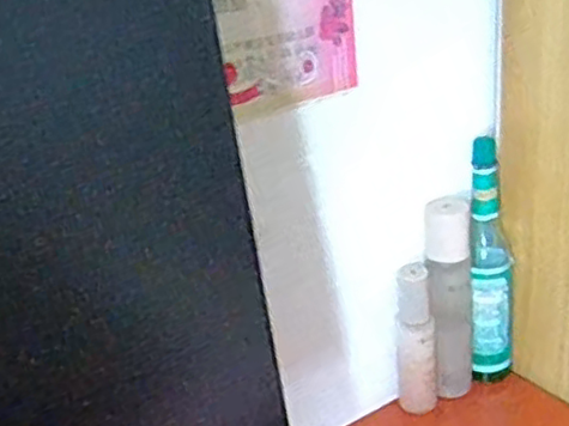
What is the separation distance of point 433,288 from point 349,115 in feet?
0.560

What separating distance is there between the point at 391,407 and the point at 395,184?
0.205m

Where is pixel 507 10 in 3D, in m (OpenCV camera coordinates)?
(0.189, -0.172, 0.641)

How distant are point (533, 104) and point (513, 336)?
230mm

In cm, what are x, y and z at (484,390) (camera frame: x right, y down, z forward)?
(18.9, 16.7, 72.8)

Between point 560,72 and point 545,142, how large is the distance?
0.064 meters

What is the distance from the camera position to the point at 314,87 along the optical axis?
22.92 inches

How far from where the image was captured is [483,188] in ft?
2.217

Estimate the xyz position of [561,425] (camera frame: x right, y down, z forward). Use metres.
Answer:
(0.250, 0.192, 0.692)

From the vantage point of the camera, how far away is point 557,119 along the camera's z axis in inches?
24.65

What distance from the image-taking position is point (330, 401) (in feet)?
2.316

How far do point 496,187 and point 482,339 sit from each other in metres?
0.148

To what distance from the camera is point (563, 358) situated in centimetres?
69.1

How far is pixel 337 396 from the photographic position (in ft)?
2.320

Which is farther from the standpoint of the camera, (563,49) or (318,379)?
(318,379)

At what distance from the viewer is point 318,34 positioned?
0.572m

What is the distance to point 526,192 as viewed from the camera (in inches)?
26.56

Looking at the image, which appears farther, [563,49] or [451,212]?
[451,212]

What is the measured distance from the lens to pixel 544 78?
62.6cm

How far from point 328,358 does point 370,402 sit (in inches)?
2.29
